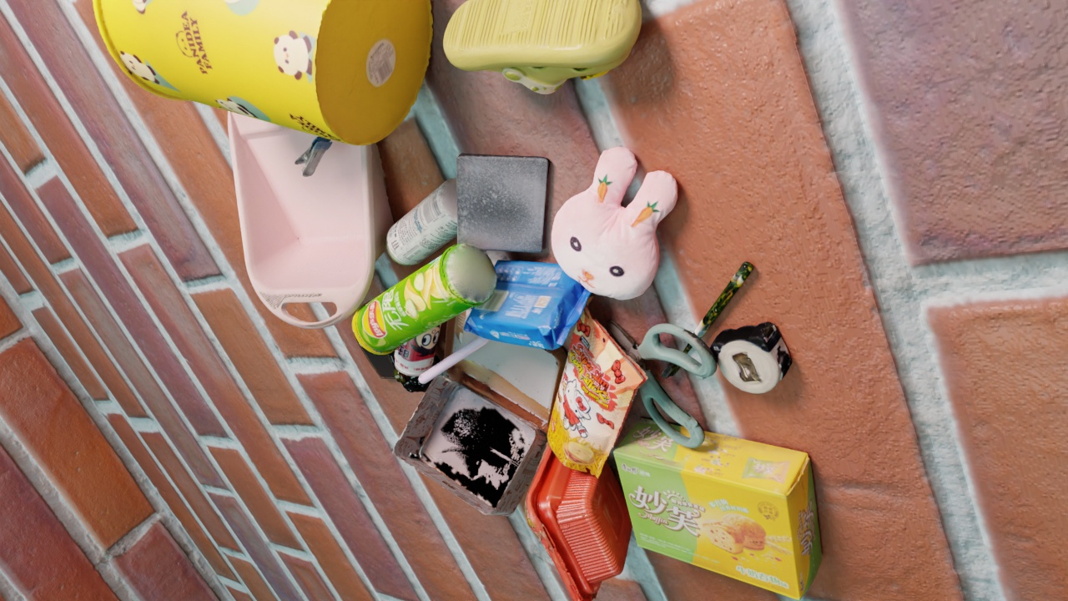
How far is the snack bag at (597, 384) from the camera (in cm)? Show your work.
Edges: (615, 342), (560, 462)
Real size ~ 15.3 cm
Size in the image = sqrt((615 - 560)**2 + (462 - 342)**2) = 132 px
Focal length ~ 770 px
Distance = focal length * real size / size in the image = 770 * 15.3 / 132 = 89.2 cm
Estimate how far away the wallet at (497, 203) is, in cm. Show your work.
Edges: (502, 155), (502, 251)
Real size ~ 10.3 cm
Size in the image = 251 - 155 = 96 px
Distance = focal length * real size / size in the image = 770 * 10.3 / 96 = 82.6 cm
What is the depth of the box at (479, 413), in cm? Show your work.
Edges: (556, 349), (487, 515)
Real size ~ 23.9 cm
Size in the image = sqrt((556 - 487)**2 + (515 - 349)**2) = 180 px
Distance = focal length * real size / size in the image = 770 * 23.9 / 180 = 102.2 cm
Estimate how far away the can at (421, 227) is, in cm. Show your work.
Edges: (387, 253), (456, 194)
Real size ~ 10.9 cm
Size in the image = sqrt((456 - 387)**2 + (253 - 194)**2) = 91 px
Distance = focal length * real size / size in the image = 770 * 10.9 / 91 = 92.2 cm
